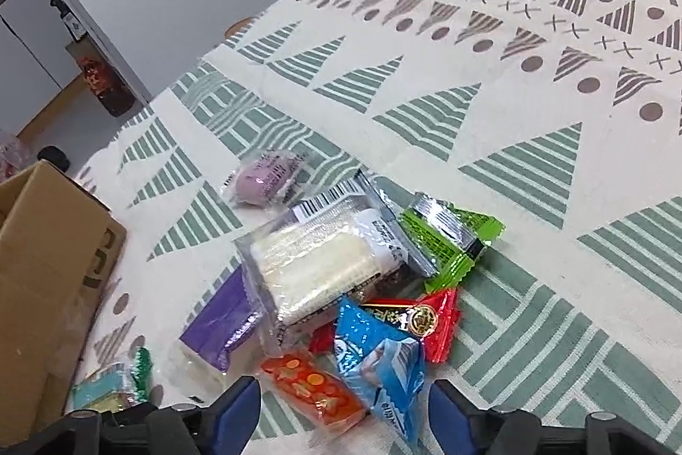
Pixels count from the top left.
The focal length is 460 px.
In reality, the orange candy pack at (318,391) is 2 cm wide.
The blue packet at (379,363) lies at a distance from the purple pack at (222,326) of about 9 cm.
A straight line from the green packet at (447,233) to the orange candy pack at (318,391) would be 9 cm long.
Looking through the camera, the purple pack at (222,326) is about 23 cm away.
The estimated depth of the green packet at (447,233) from the camera is 20 cm.
